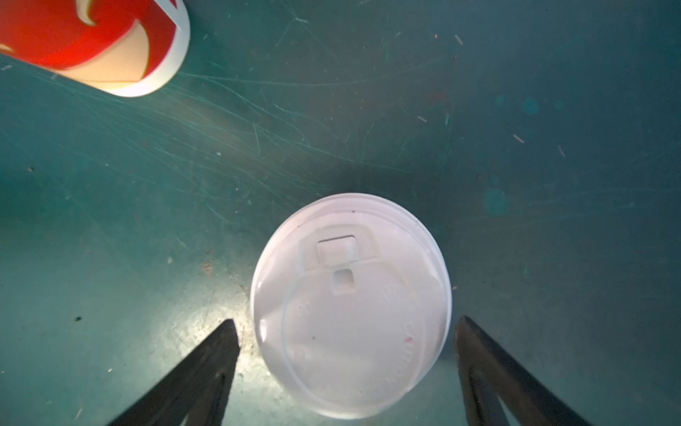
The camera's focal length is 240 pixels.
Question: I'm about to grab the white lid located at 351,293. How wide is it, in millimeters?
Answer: Approximately 87 mm.

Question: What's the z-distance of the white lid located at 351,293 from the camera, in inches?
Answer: 4.0 in.

